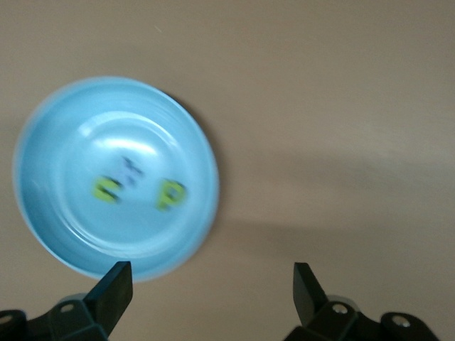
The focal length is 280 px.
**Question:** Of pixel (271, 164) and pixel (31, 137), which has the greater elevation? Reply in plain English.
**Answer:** Pixel (31, 137) is higher.

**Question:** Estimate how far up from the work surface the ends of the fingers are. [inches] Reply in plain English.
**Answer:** The drop is 5.2 inches.

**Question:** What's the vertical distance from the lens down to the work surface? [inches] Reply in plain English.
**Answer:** It's 11.3 inches up.

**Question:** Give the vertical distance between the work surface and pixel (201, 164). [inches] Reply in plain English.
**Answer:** It's 0.6 inches up.

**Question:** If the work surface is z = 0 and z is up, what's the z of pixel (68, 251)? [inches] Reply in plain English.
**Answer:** It's 0.8 inches up.

